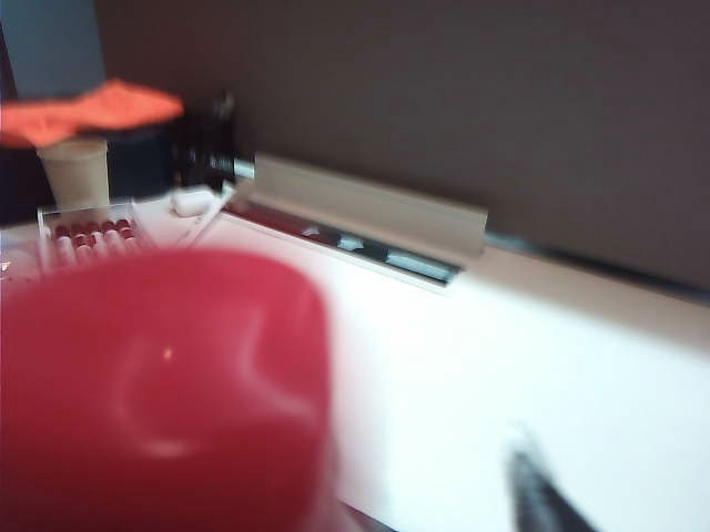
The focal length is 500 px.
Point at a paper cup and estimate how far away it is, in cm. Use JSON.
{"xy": [74, 163], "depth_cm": 57.0}
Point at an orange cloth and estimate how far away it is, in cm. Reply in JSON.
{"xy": [119, 105], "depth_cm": 71.2}
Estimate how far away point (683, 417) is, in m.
0.37
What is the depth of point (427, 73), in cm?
58.1
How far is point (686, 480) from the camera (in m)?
0.32
